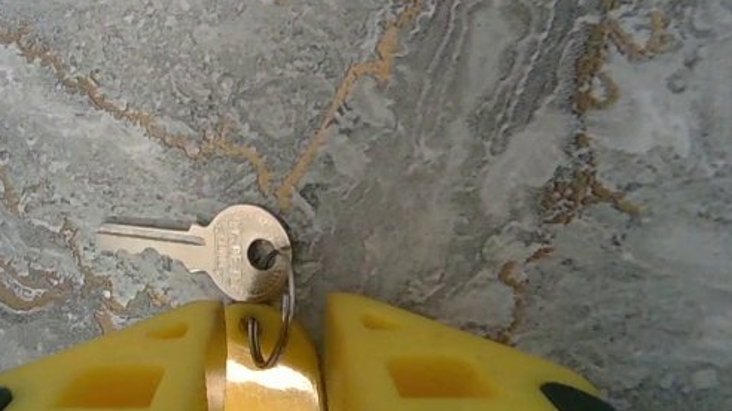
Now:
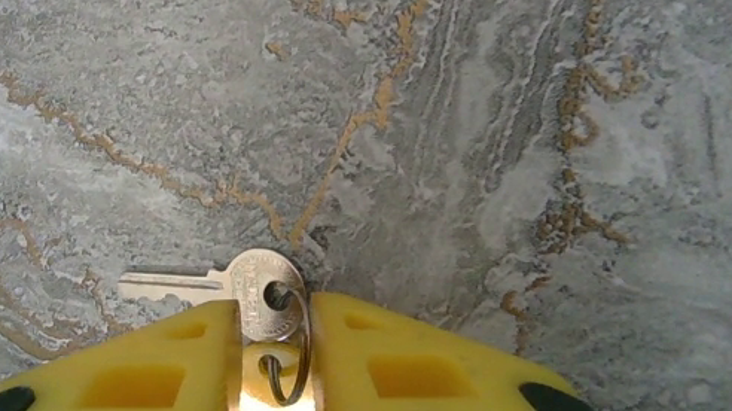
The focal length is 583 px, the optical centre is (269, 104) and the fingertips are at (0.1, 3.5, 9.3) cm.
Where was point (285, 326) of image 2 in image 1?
[268, 286]
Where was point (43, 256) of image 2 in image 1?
[21, 203]
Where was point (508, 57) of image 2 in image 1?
[525, 9]
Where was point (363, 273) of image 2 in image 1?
[354, 235]
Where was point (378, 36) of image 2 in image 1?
out of view
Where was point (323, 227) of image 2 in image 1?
[314, 184]
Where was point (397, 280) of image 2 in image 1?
[390, 244]
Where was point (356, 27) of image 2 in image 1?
out of view
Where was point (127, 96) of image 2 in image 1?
[113, 37]
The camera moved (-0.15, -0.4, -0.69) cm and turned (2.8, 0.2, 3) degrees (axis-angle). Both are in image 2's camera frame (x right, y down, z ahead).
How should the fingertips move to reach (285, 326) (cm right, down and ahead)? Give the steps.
In image 1: (268, 286)
Lens distortion: small
Corrected for the turn = (268, 286) rotated by (-2.8, -0.2, -3) degrees = (276, 318)
Shift in x = 276 - 285 = -9 px, too small to triangulate
Estimated depth: about 10.4 cm
Right of the camera = (x - centre x) * depth / focal length = (285 - 269) * 10.4 / 583 = 0.3 cm
Down from the camera = (y - centre y) * depth / focal length = (326 - 104) * 10.4 / 583 = 4.0 cm
Offset = (right, down, depth) - fingertips = (0.3, 4.0, 10.4) - (0.1, 3.5, 9.3) = (0.2, 0.5, 1.1) cm
Would closing now pinch that exact spot? maybe
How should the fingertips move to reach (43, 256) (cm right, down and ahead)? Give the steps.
In image 1: (21, 203)
Lens distortion: small
Corrected for the turn = (21, 203) rotated by (-2.8, -0.2, -3) degrees = (22, 246)
Shift in x = 22 - 43 = -21 px
Pixels from centre = 22 - 269 = -247 px
Depth = (focal length * move right - pixels from centre * move ahead) / shift = (583 * (-0.15) - (-247) * (-0.69)) / (-21) = (-87.45 - 170.43) / (-21) = -257.88 / (-21) = 12.3 cm
Right of the camera = (x - centre x) * depth / focal length = (43 - 269) * 12.3 / 583 = -4.8 cm
Down from the camera = (y - centre y) * depth / focal length = (256 - 104) * 12.3 / 583 = 3.2 cm
Offset = (right, down, depth) - fingertips = (-4.8, 3.2, 12.3) - (0.1, 3.5, 9.3) = (-4.9, -0.3, 3.0) cm
Would closing now pinch that exact spot? no
